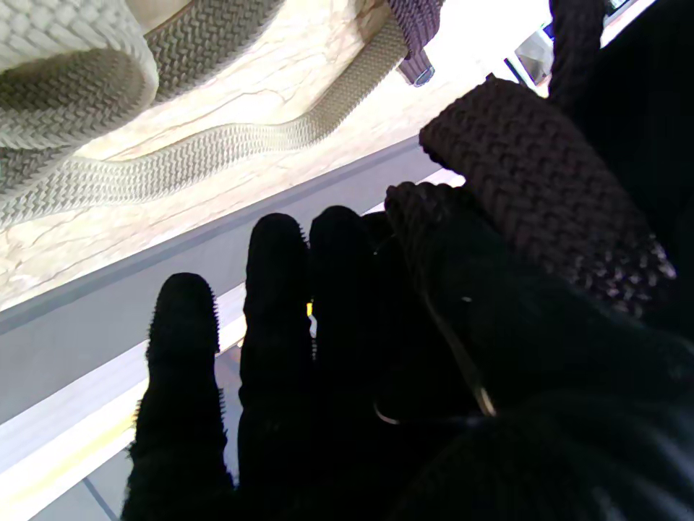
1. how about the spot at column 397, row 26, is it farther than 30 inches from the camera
no
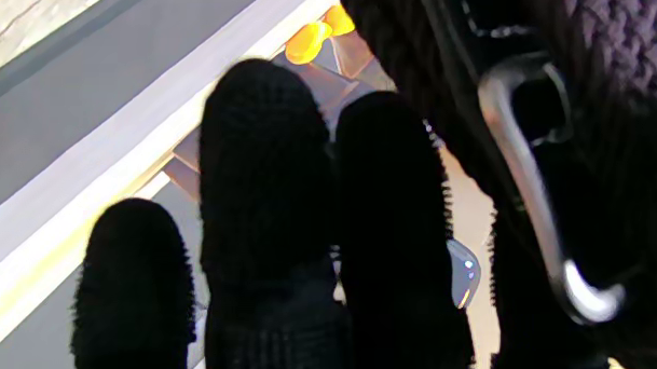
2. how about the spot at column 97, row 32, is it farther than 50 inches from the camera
no
